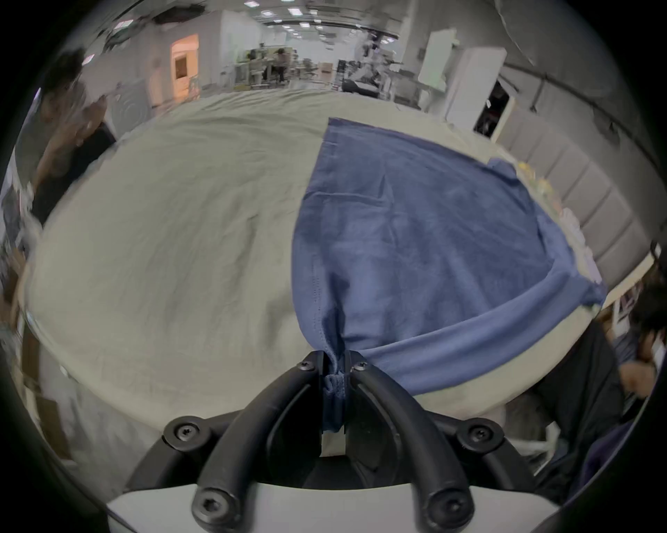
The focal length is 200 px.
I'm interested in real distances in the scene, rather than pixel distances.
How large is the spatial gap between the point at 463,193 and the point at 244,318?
1.021ft

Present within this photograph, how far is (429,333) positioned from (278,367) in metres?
0.102

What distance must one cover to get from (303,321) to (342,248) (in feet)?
0.208

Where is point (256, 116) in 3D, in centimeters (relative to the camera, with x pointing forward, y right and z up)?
(32.4, -16.5, 32.6)

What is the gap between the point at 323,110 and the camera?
38.7 centimetres

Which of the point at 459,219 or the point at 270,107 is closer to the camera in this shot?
the point at 459,219

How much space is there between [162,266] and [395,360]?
0.643 feet

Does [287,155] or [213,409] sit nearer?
[213,409]

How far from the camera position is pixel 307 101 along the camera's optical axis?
1.458ft

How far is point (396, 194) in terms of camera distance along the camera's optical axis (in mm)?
201

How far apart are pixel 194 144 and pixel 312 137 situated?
20.8cm

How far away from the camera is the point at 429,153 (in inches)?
11.86

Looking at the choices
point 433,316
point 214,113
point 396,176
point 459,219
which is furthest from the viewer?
point 214,113

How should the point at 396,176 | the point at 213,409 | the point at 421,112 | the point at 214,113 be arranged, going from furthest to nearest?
1. the point at 421,112
2. the point at 214,113
3. the point at 396,176
4. the point at 213,409

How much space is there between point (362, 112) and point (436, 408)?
0.614 m

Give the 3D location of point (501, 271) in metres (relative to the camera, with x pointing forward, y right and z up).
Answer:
(0.163, 0.181, -0.004)

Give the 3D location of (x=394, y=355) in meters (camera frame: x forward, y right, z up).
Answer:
(0.114, 0.038, -0.056)

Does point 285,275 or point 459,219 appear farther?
point 459,219

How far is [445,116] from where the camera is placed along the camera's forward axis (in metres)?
2.399

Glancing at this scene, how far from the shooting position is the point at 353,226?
6.55 inches

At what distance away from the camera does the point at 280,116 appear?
327mm

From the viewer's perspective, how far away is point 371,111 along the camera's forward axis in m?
0.459

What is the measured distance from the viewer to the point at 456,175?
267 millimetres
